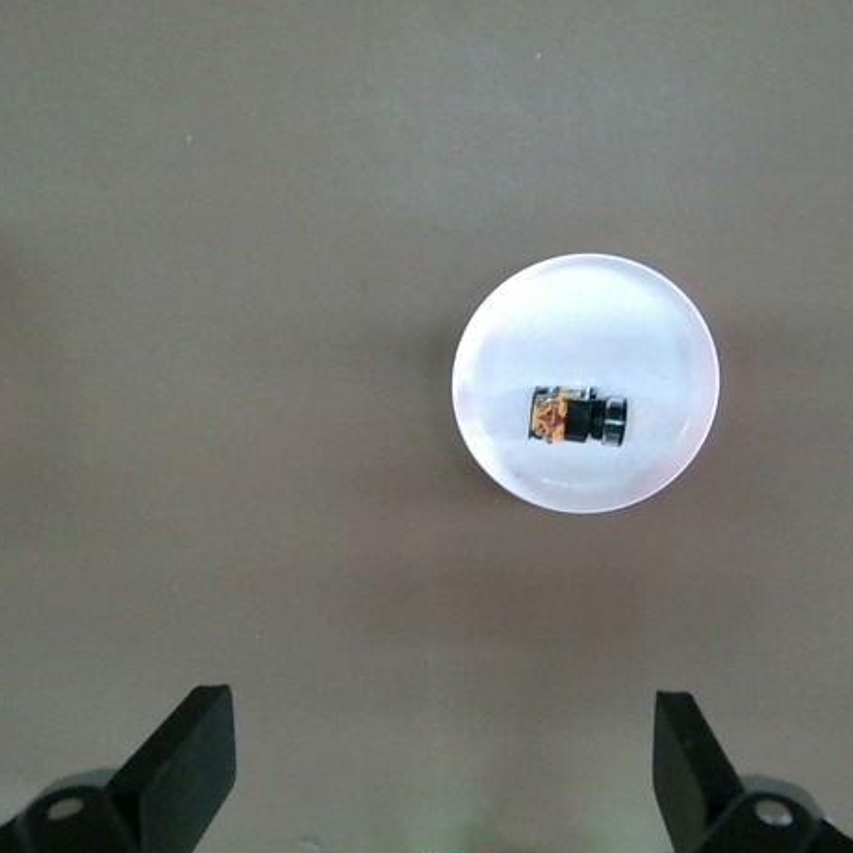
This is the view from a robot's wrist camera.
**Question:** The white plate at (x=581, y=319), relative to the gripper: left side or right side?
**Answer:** Right

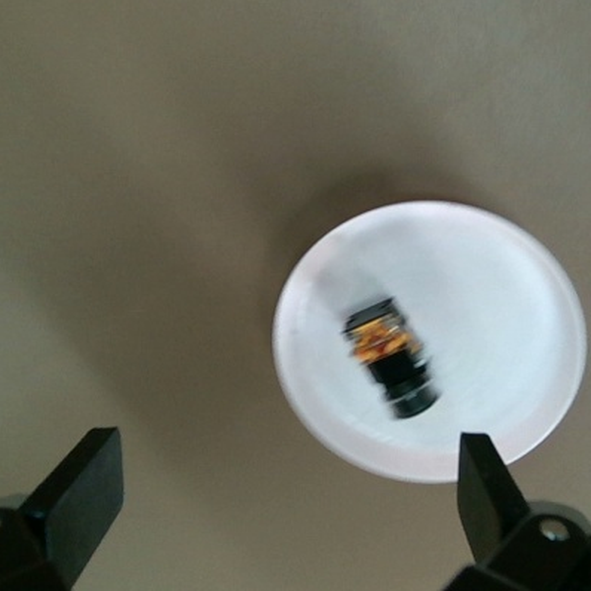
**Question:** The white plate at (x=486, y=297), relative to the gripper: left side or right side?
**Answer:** Right

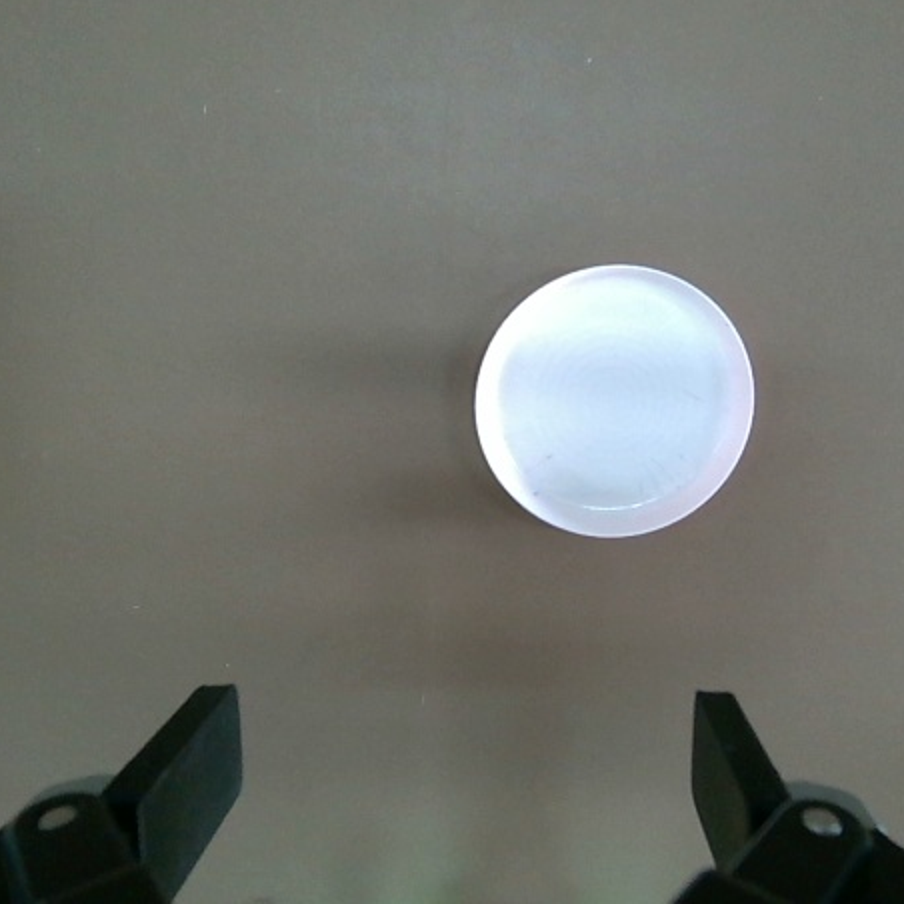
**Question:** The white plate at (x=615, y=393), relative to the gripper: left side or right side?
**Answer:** Right

